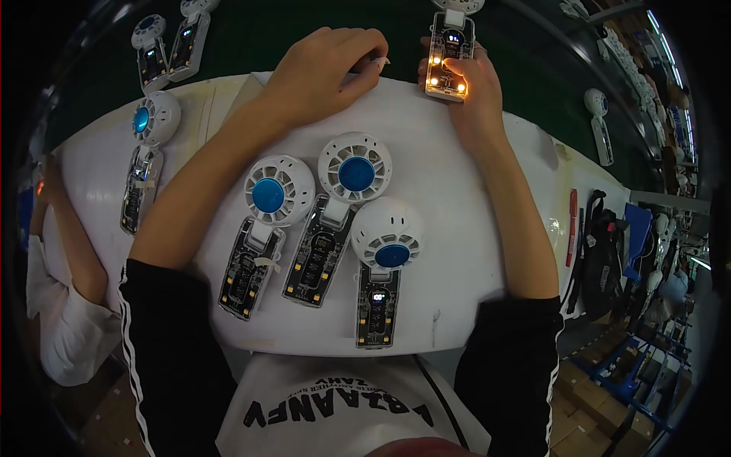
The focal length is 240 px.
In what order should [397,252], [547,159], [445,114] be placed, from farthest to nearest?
[547,159], [445,114], [397,252]

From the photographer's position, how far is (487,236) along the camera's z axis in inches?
10.68

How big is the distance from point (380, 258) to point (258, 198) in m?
0.107

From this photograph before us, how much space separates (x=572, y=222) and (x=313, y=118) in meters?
0.430

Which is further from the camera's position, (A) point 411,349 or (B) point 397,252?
(A) point 411,349

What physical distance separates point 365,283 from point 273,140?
0.162 metres

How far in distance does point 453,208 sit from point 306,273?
174 mm

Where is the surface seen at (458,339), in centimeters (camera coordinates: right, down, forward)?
(12.4, 14.5, 29.2)

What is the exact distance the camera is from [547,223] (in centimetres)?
28.7

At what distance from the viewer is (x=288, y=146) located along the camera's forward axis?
0.209 metres

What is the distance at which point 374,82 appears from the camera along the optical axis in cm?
17.6

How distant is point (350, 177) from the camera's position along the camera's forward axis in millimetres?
176

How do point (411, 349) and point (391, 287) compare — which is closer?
point (391, 287)

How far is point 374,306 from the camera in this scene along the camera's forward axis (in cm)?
23.4

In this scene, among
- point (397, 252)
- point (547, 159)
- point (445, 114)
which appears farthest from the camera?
point (547, 159)

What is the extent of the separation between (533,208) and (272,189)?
257 millimetres

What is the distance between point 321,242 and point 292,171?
2.77 inches

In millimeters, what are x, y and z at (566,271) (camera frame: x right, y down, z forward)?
(364, 64, 320)

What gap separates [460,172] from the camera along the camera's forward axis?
0.246 m

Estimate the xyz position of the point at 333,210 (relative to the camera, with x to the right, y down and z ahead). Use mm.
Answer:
(-33, -23, 204)

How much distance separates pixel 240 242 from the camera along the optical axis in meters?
0.196

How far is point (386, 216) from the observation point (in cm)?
17.2
